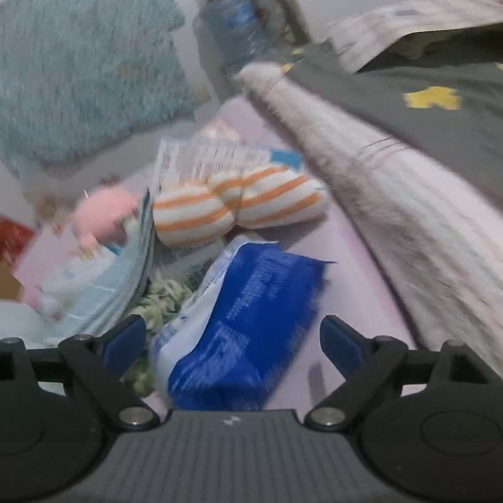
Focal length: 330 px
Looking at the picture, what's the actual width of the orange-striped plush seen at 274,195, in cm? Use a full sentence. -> The width across the orange-striped plush seen at 274,195 works out to 4.0 centimeters.
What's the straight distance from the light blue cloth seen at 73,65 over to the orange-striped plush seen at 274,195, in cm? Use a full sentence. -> The 3D distance between the light blue cloth seen at 73,65 and the orange-striped plush seen at 274,195 comes to 178.0 centimeters.
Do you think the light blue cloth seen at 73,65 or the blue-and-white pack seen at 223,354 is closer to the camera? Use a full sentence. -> Between the light blue cloth seen at 73,65 and the blue-and-white pack seen at 223,354, the one more in the foreground is the blue-and-white pack.
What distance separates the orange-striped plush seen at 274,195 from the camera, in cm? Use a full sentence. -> The range from the camera to the orange-striped plush seen at 274,195 is 22.2 centimeters.
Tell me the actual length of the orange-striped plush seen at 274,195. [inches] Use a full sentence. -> The real-world length of the orange-striped plush seen at 274,195 comes to approximately 4.9 inches.
